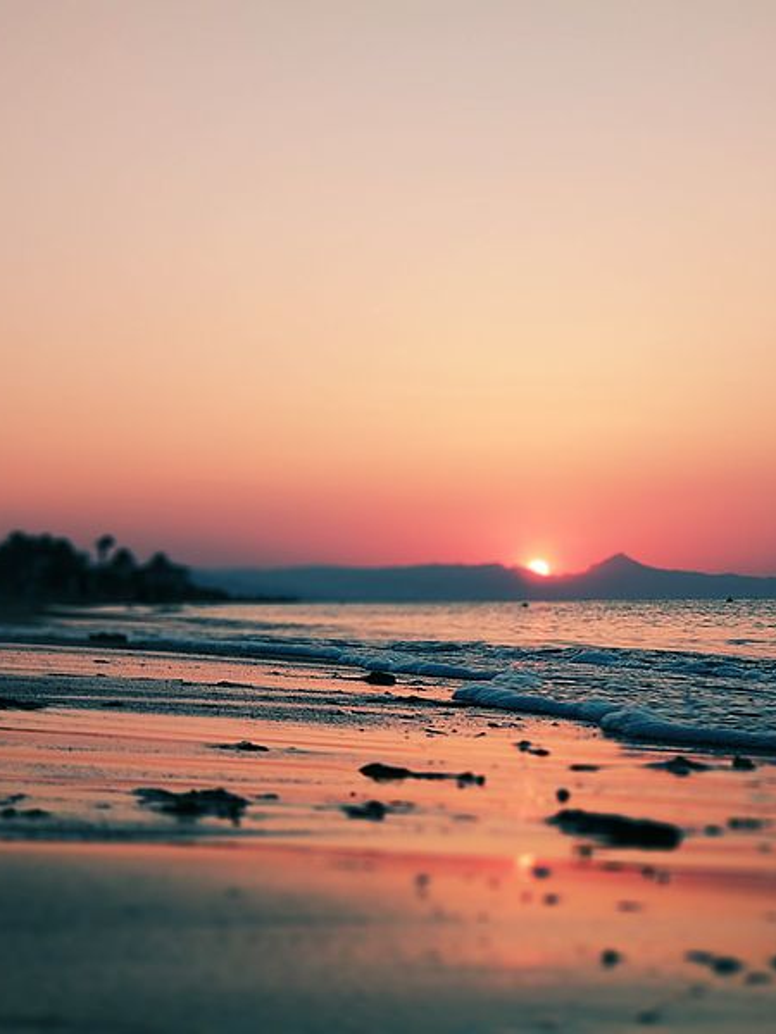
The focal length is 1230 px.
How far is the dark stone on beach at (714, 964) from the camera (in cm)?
664.1
